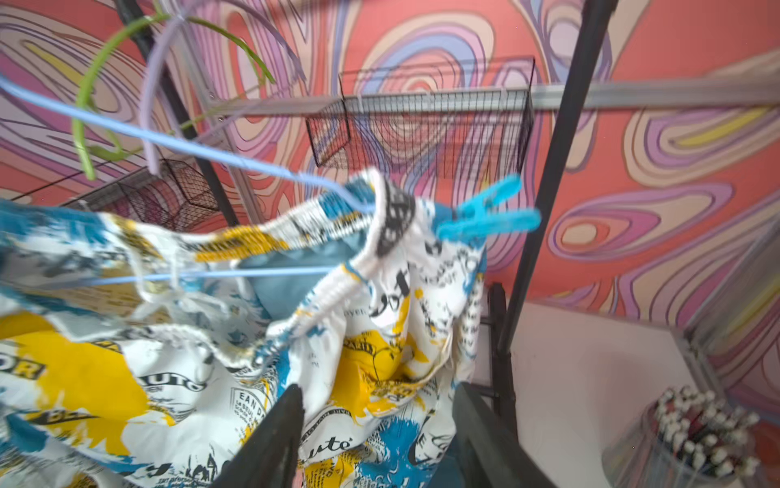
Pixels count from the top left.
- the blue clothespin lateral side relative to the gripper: Right
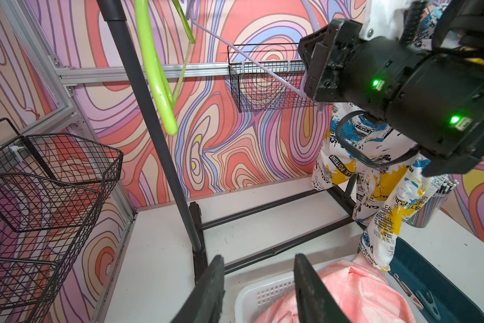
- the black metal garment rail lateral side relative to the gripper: Left
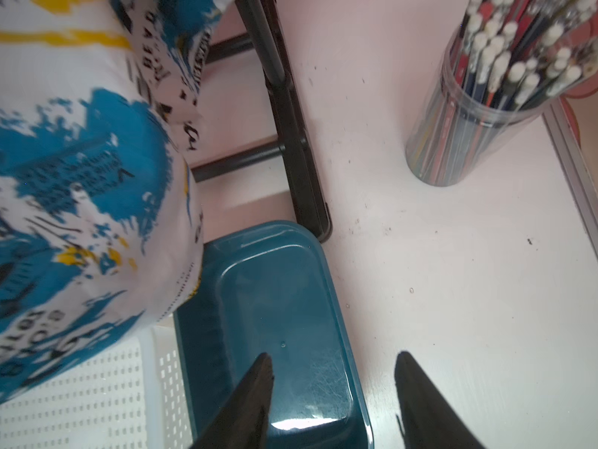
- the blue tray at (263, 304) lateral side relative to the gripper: Left
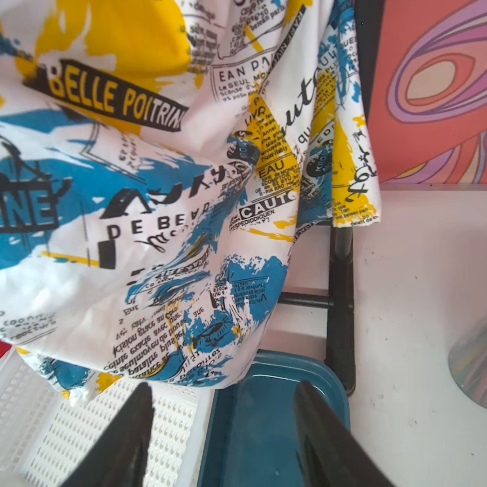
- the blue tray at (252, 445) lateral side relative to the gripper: Right
